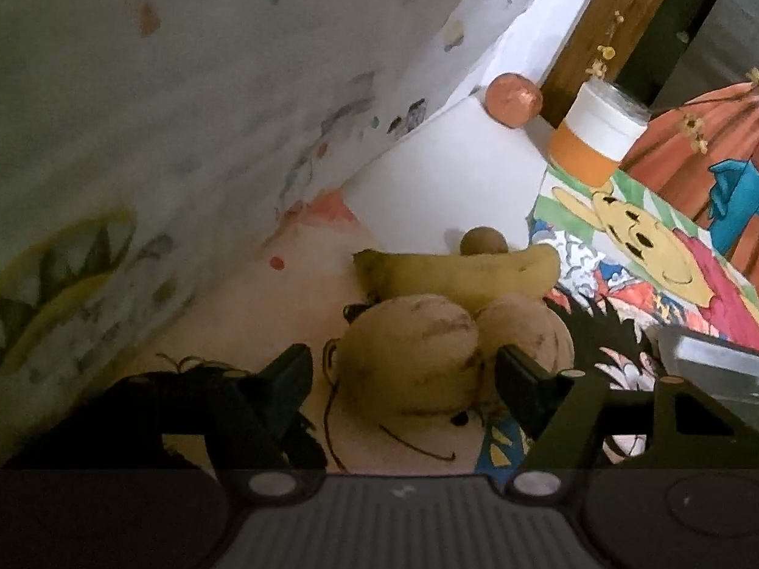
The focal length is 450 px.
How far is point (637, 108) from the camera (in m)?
0.42
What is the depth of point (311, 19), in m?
0.09
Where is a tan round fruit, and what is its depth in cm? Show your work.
Location: (479, 240)
Opposite edges: (460, 241), (504, 238)
Apparent size = √((504 − 460)² + (241 − 238)²) = 44 px
Physical size ≈ 2.6 cm
Depth = focal length × physical size / apparent size = 450 × 2.6 / 44 = 26.6 cm
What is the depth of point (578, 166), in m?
0.45
